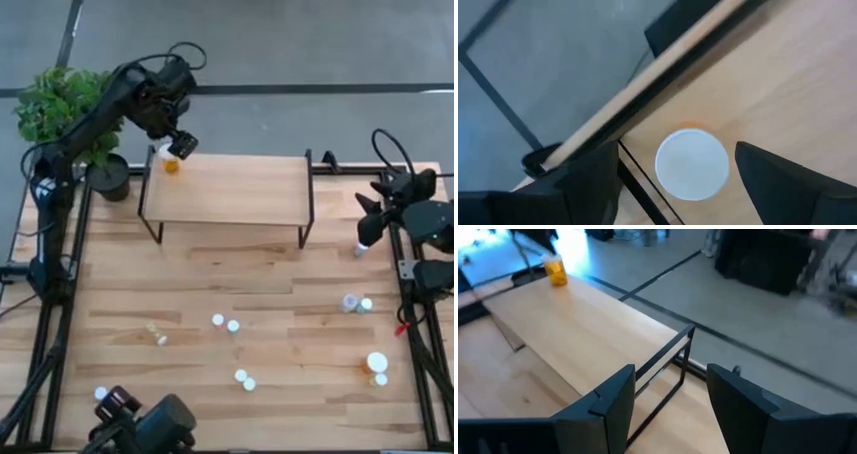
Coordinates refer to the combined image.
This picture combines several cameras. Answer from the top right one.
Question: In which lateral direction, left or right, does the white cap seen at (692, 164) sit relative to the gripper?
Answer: Right.

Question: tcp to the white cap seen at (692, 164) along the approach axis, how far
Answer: Approx. 0.4 in.

